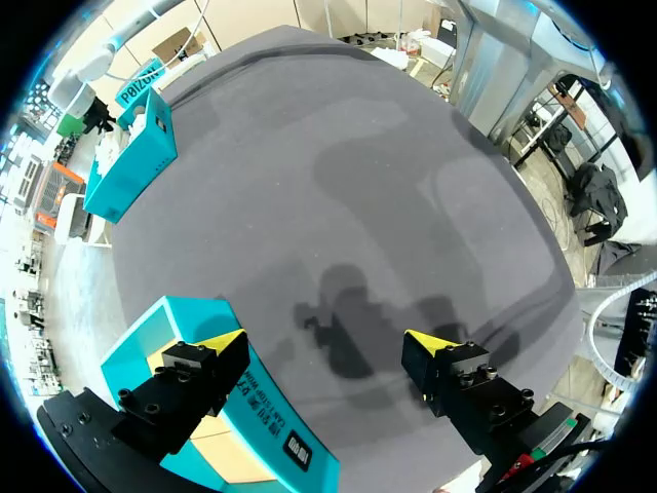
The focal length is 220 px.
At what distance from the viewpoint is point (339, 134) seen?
1.254 ft

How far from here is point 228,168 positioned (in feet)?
1.293

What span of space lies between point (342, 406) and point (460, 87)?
0.979 metres

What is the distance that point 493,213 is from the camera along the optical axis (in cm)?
31.5

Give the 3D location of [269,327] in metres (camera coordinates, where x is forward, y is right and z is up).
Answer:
(0.316, -0.089, -0.118)

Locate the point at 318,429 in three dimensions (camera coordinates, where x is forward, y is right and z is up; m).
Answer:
(0.268, -0.013, -0.294)

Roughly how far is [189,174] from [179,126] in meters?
0.249

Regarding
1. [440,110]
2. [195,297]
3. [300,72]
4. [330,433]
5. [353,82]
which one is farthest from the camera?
[300,72]

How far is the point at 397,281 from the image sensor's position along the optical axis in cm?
31.1

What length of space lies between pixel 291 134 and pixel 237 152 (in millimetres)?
121

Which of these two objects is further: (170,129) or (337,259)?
(170,129)

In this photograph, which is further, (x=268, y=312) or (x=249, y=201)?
(x=249, y=201)

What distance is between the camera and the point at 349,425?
26.6 centimetres

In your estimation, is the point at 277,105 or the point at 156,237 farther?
the point at 277,105

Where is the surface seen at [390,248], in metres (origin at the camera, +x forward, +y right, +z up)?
(0.324, 0.098, 0.005)

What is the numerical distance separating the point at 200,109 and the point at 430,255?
28.25 inches

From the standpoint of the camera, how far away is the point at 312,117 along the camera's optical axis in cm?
40.1

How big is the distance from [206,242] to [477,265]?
1.583 feet

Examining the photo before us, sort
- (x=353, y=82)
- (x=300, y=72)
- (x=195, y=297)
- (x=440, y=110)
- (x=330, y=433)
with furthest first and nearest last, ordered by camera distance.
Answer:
(x=300, y=72) → (x=353, y=82) → (x=440, y=110) → (x=195, y=297) → (x=330, y=433)

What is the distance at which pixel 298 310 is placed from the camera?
0.318 m

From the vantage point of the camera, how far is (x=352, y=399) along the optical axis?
0.278 m

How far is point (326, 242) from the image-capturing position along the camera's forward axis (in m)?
0.336

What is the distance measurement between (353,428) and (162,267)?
1.564 ft
